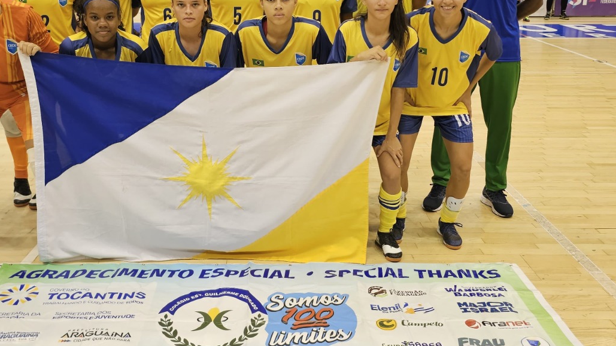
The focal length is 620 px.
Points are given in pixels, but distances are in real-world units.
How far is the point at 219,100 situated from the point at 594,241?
2334 mm

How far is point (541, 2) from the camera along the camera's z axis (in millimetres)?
3749

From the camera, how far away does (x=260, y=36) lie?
10.9ft

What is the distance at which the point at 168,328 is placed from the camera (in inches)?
105

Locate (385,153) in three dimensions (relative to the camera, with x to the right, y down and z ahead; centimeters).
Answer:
(41, -10, 338)

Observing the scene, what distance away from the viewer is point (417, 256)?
3.47m

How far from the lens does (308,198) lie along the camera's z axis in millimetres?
3244

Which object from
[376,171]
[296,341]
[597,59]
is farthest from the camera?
[597,59]

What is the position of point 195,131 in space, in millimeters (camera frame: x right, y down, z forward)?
(-574, -211, 3157)

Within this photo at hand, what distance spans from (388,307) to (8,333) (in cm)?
165

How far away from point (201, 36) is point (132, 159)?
0.76 m

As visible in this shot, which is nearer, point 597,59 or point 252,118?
point 252,118

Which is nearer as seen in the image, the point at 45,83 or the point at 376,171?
the point at 45,83

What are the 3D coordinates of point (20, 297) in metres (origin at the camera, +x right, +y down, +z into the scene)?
(-1.33, 0.58, 2.88)

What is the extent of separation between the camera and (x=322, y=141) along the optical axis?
3.18 m

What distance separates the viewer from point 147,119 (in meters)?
3.14

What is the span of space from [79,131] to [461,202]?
83.2 inches

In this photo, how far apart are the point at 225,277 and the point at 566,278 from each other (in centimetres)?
173

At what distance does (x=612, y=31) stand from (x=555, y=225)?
10.2 m

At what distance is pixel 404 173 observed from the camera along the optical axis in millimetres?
3747

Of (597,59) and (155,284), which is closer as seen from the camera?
(155,284)

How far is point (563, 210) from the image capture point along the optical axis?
13.7ft

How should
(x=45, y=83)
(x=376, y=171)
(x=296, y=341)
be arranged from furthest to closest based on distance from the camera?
(x=376, y=171), (x=45, y=83), (x=296, y=341)
